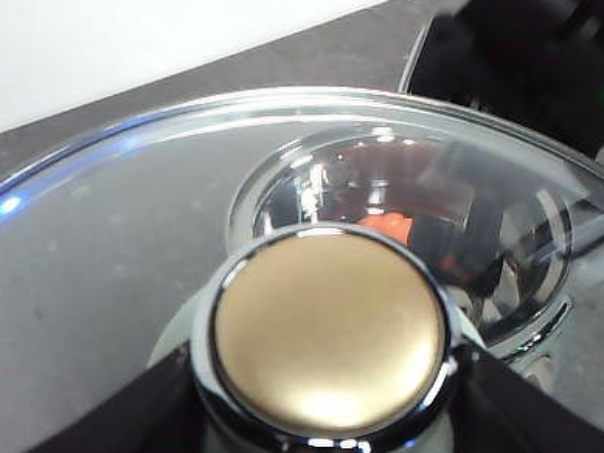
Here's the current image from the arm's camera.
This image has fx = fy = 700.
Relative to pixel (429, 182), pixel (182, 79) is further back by 646 millimeters.
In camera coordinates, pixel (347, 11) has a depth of 954 millimeters.
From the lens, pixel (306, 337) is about 106 millimeters away.
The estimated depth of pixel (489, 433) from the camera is 101 millimeters.
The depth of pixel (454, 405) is 118 millimeters.
